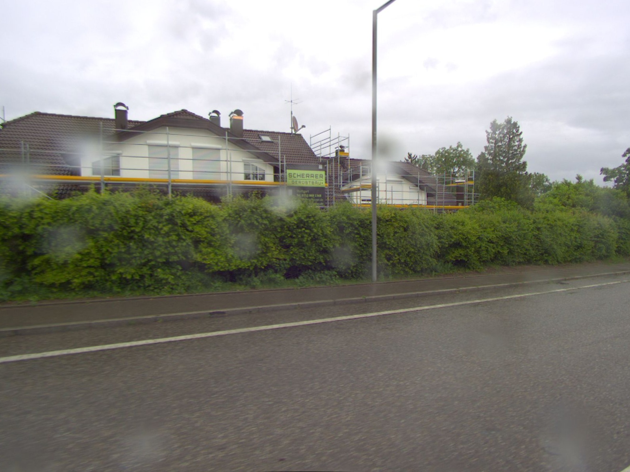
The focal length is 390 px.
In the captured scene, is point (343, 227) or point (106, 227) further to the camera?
point (343, 227)

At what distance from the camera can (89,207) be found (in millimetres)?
8029

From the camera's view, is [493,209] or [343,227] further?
[493,209]

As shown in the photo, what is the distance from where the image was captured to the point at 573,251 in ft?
70.5

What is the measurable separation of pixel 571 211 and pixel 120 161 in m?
26.2

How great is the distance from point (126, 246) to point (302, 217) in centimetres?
474

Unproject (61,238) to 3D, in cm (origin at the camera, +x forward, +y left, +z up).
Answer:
(788, 523, -4)

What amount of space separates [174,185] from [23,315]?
11013 millimetres

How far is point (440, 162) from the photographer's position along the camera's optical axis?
2473 inches

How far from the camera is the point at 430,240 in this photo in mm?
14057

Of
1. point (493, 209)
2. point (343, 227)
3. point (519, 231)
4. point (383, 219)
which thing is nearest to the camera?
point (343, 227)

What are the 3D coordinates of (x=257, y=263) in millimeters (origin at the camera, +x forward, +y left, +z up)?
(10533, 1566, -714)

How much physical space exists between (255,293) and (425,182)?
25.1 metres

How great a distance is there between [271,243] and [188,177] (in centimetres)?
954

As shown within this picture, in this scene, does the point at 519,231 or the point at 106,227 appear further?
the point at 519,231

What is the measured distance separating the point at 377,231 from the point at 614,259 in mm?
20232

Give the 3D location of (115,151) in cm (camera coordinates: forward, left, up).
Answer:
(1736, 903, 368)

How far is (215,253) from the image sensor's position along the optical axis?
988 centimetres

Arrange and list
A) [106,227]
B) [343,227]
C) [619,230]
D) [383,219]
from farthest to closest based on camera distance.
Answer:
[619,230] → [383,219] → [343,227] → [106,227]

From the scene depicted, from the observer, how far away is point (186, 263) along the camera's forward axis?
11085 millimetres

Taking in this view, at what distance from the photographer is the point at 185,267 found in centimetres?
1105

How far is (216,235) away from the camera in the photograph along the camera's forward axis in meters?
9.99

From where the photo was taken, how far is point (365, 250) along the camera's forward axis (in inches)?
497
